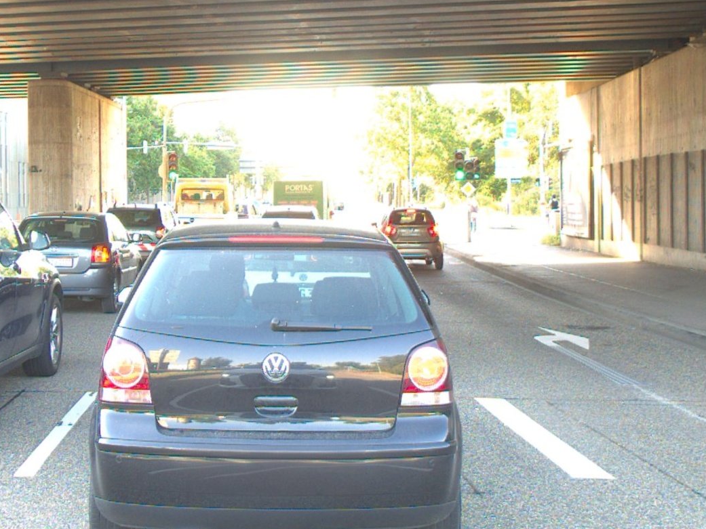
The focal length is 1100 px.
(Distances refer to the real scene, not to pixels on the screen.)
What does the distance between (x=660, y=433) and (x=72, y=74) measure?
1015 inches

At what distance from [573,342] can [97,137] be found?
2299 cm

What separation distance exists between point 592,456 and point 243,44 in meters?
19.8

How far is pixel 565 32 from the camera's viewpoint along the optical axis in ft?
81.4

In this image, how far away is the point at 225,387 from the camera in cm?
435

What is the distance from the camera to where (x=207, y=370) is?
4363 millimetres

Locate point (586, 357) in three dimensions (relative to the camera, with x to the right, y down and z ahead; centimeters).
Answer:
(245, 93, 1187)

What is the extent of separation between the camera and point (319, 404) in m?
4.36

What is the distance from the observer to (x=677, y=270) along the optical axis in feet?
74.8

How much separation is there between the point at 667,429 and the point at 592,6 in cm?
1506

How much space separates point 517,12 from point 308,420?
18502mm

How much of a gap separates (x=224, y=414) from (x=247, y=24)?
18933 millimetres

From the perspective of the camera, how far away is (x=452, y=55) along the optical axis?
2861 centimetres

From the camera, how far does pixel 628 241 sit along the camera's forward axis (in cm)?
2907

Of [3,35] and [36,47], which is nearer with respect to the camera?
[3,35]

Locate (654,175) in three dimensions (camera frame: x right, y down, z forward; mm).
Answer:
(7132, -2021, 26645)

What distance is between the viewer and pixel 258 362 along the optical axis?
438 cm

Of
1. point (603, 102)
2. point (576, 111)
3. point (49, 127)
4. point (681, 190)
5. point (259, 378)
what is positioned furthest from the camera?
point (576, 111)

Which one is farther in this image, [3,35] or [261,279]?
[3,35]

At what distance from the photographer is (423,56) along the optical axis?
28.8m

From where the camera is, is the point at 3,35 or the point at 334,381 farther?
the point at 3,35

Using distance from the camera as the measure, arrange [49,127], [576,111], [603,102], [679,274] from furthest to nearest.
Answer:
[576,111] → [603,102] → [49,127] → [679,274]

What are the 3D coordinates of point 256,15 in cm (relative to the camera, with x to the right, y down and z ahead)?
(-190, -469, 2137)
